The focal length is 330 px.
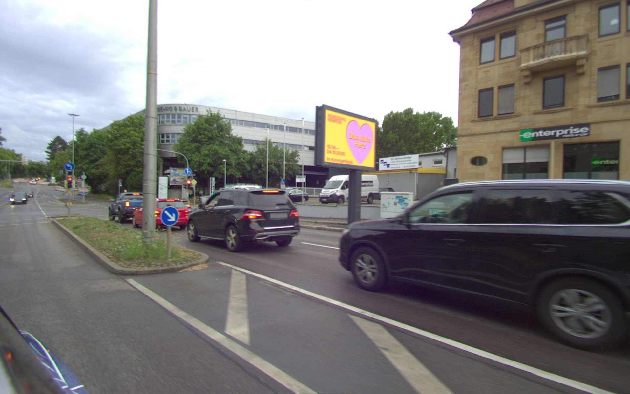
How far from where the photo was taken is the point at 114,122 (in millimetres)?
58045

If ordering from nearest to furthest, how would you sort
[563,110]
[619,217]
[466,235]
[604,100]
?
1. [619,217]
2. [466,235]
3. [604,100]
4. [563,110]

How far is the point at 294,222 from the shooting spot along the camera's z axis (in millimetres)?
9201

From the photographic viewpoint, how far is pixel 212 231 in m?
9.94

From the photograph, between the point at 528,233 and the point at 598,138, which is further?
the point at 598,138

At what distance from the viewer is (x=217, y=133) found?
56.4 meters

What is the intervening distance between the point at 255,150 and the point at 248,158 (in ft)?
31.4

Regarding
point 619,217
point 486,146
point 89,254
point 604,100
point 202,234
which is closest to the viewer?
point 619,217

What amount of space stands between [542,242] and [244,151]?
59855mm

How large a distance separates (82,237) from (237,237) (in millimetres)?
6432

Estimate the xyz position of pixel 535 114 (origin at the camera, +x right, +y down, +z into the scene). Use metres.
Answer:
(12.64, -4.43, 18.33)

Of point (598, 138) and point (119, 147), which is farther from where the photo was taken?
point (119, 147)

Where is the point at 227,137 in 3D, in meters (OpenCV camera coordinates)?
(-15.06, -10.38, 59.91)

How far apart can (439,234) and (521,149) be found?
60.8 ft

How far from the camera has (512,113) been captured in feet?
62.6

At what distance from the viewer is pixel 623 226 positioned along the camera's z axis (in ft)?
9.36

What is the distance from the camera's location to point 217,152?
177 feet

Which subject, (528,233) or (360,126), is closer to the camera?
(528,233)

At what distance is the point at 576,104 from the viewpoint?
674 inches

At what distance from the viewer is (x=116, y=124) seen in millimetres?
57184

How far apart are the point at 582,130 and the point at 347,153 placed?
11671 mm

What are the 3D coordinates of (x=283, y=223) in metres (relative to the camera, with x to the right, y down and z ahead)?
(-0.75, 0.73, 9.02)

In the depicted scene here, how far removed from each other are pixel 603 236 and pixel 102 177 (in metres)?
83.6
